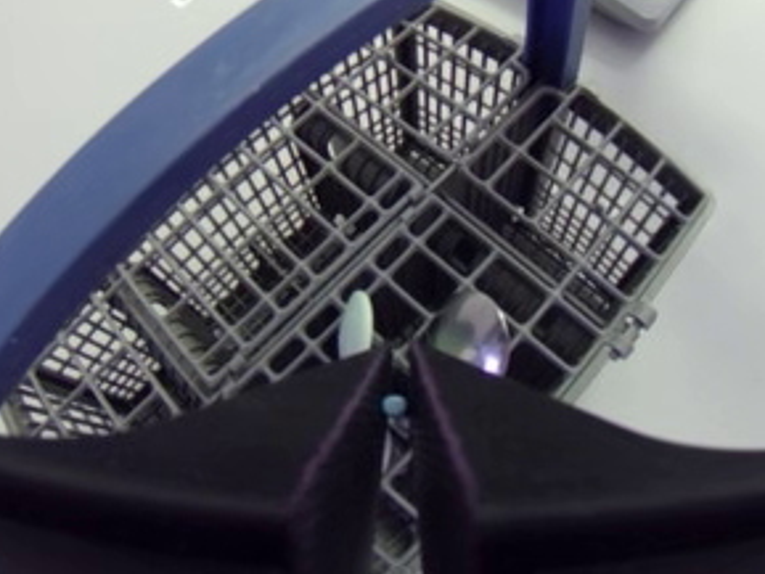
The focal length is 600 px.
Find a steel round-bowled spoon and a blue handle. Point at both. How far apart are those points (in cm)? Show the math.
Steel round-bowled spoon: pixel (469, 329), depth ≈ 14.9 cm
Blue handle: pixel (123, 181), depth ≈ 8.0 cm
Difference across the image ≈ 6.7 cm
Depth difference = 14.9 - 8.0 = 6.9 cm
Distance = sqrt(difference across the image^2 + depth difference^2) = sqrt(6.7^2 + 6.9^2) = 9.6 cm
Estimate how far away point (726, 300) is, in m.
0.28
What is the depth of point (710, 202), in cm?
17.8
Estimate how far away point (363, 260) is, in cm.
17.4
